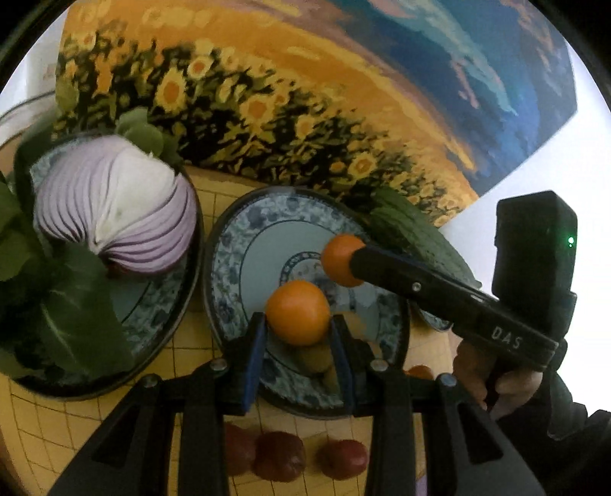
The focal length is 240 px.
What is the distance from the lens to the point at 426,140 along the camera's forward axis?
0.175m

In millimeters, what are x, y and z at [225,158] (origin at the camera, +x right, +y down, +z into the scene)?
(-55, -81, 170)

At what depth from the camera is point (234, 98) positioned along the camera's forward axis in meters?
0.125

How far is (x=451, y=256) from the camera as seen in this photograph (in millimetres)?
242

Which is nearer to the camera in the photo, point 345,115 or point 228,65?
point 228,65

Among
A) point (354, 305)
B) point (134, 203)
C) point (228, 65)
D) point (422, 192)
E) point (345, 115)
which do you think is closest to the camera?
point (134, 203)

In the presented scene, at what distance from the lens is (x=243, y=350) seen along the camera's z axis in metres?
0.087

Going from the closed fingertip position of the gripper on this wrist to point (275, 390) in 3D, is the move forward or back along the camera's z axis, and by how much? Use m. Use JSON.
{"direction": "back", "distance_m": 0.020}

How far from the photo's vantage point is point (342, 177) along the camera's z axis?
8.34 inches

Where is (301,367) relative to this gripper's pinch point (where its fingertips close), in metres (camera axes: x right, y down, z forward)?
(0.004, 0.031, 0.001)

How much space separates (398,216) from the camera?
188mm

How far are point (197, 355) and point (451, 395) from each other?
12.2cm

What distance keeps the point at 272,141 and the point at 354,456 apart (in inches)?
8.94

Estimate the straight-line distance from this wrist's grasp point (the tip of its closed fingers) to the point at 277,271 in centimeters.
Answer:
4.0

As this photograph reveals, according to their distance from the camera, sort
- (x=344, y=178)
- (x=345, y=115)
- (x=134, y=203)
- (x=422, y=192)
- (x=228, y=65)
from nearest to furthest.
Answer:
(x=134, y=203) → (x=228, y=65) → (x=345, y=115) → (x=344, y=178) → (x=422, y=192)

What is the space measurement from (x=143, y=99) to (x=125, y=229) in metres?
0.104

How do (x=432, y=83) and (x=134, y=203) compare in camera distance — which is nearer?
(x=134, y=203)

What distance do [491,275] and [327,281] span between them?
0.369 m

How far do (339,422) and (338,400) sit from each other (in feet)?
0.101

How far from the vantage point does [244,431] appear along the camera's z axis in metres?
0.092

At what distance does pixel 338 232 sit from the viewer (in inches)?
8.21

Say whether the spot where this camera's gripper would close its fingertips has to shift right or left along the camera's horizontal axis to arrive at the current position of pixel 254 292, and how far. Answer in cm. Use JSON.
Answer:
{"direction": "left", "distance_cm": 2.4}

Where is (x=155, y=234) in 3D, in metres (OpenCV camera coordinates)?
(-0.059, -0.011, 0.087)

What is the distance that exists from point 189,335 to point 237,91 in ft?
0.505

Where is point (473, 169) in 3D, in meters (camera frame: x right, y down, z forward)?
(0.219, -0.110, 0.210)

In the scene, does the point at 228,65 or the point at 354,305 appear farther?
the point at 354,305

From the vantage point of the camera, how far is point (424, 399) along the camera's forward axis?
0.199 ft
